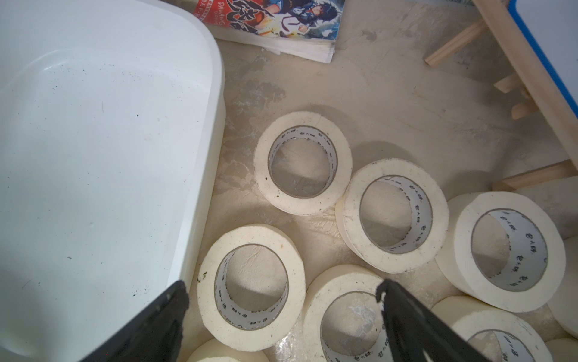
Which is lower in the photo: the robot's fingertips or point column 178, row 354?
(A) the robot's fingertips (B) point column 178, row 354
(B)
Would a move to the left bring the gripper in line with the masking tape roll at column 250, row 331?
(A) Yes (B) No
(A)
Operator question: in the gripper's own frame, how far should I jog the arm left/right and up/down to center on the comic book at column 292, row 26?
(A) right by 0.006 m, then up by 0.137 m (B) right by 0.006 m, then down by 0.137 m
(A)
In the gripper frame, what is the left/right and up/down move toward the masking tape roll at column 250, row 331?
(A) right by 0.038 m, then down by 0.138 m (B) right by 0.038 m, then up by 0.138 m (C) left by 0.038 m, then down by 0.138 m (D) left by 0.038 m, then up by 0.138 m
(C)
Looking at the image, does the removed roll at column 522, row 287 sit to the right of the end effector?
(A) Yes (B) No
(A)
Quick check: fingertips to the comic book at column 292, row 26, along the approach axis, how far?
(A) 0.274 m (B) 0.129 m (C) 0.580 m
(A)
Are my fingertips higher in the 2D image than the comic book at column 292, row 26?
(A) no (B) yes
(A)
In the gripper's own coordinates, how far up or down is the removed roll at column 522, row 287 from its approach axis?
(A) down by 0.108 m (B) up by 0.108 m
(A)
